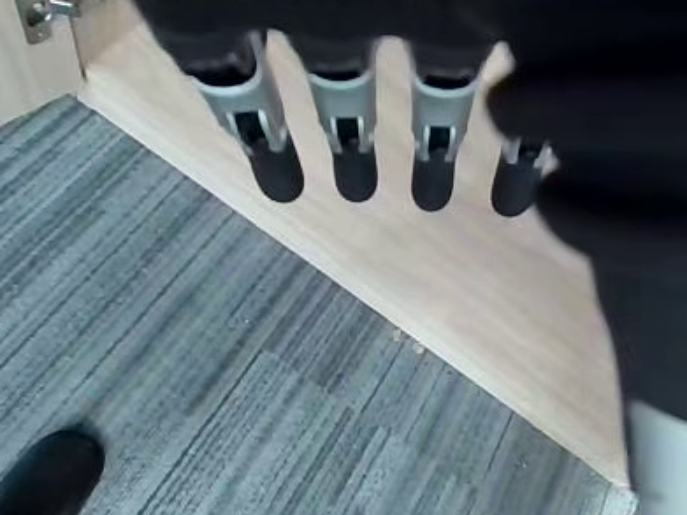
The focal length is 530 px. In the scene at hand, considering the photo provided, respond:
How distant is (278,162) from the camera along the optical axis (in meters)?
0.158

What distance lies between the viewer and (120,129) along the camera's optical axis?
638 millimetres

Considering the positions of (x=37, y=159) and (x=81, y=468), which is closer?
(x=81, y=468)

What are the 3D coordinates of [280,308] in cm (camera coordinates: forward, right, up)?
(62.5, -7.1, -5.9)

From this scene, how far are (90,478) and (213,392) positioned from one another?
0.420 ft

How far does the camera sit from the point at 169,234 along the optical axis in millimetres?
617

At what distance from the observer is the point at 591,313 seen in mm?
679

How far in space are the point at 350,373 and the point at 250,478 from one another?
15.5cm

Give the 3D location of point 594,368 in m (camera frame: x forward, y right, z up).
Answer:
(0.655, 0.334, -0.146)

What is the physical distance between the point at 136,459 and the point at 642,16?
0.586 m

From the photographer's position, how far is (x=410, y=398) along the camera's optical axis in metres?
0.633

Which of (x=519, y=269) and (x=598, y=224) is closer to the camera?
(x=598, y=224)

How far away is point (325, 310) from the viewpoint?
639mm

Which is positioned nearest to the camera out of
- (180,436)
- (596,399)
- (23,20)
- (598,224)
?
(598,224)

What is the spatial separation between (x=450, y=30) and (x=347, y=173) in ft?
0.425

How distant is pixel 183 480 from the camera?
543 millimetres

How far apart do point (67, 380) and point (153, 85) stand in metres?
0.304

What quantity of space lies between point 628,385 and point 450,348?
0.598 m

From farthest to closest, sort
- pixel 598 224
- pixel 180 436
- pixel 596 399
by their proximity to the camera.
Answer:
pixel 596 399
pixel 180 436
pixel 598 224

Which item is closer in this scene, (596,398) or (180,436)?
(180,436)

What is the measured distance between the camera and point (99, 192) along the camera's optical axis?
61.0 cm

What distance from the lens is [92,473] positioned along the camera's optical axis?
1.690ft

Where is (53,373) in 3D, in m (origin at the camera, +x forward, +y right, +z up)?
(0.544, -0.269, -0.111)
